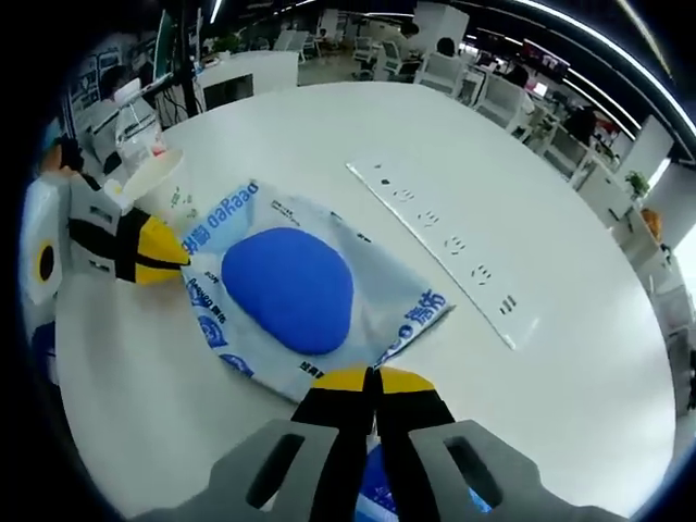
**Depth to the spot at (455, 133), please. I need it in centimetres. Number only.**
41.8

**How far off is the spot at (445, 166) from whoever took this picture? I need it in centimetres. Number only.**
32.0

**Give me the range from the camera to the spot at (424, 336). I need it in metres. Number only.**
0.175

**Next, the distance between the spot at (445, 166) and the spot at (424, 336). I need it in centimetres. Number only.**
26.4

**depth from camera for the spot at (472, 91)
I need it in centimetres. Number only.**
218.5

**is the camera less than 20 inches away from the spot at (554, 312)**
yep

